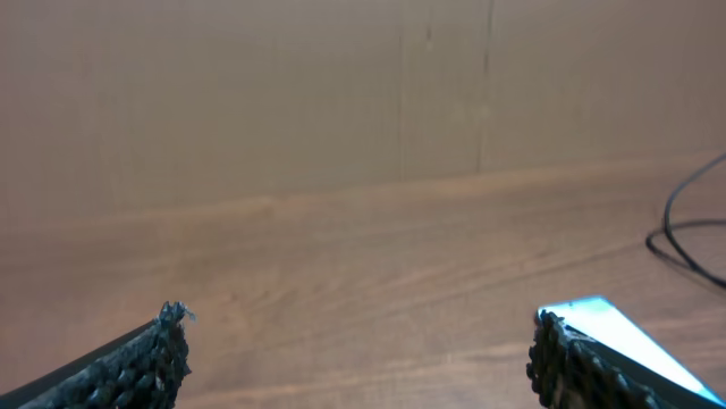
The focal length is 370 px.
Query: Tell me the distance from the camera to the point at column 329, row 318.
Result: ~36.1 centimetres
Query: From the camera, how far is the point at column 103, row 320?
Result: ~37.4 centimetres
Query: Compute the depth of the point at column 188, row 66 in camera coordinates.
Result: ~52.8 centimetres
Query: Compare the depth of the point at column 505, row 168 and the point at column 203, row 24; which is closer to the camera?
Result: the point at column 203, row 24
